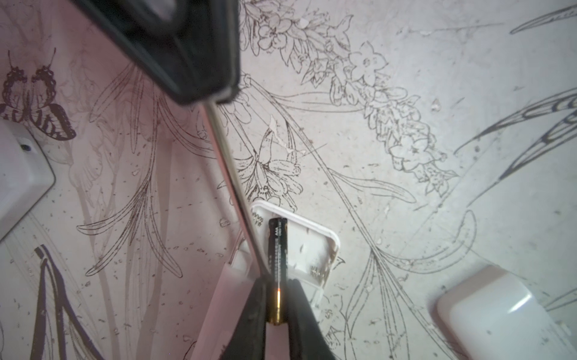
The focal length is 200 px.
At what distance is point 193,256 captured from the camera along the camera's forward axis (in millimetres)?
126

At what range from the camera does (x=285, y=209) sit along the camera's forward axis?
0.384 ft

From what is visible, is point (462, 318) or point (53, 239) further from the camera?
point (53, 239)

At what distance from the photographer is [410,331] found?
105 millimetres

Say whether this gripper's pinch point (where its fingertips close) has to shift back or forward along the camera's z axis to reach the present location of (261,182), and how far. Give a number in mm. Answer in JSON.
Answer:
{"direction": "forward", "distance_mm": 27}

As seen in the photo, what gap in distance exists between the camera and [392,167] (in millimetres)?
109

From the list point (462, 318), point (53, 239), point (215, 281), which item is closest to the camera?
point (462, 318)

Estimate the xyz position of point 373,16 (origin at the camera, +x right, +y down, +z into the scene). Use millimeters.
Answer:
(55, -84, 114)

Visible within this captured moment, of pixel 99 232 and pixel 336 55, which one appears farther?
pixel 99 232

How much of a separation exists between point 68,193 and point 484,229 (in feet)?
0.839

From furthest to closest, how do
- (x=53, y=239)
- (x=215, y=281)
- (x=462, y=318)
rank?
(x=53, y=239), (x=215, y=281), (x=462, y=318)

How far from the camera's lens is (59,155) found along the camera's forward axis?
147mm

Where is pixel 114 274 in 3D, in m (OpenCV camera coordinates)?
(-0.108, 0.062, 0.135)

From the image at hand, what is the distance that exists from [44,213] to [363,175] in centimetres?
22.0

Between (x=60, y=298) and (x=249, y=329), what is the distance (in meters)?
0.166

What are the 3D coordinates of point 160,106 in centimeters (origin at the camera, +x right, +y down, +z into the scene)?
(-7.7, -4.3, 13.4)

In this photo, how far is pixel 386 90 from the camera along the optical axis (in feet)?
0.364

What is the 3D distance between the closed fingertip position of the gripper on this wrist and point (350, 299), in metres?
0.045

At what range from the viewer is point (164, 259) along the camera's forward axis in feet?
0.424

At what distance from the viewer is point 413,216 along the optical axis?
106 mm

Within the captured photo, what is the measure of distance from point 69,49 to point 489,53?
26.7cm

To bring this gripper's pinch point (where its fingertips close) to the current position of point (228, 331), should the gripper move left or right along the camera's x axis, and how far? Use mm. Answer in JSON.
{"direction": "left", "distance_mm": 23}

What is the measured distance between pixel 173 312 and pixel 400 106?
17.6 centimetres

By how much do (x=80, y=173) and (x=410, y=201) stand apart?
212mm

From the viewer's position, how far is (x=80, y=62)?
5.78 inches

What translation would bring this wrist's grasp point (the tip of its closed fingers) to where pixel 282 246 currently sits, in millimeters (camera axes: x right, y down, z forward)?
(3, -19, 4)
